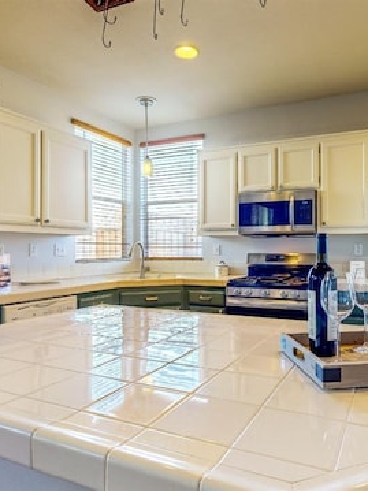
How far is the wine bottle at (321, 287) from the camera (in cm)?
91.9
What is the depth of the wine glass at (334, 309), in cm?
90.8
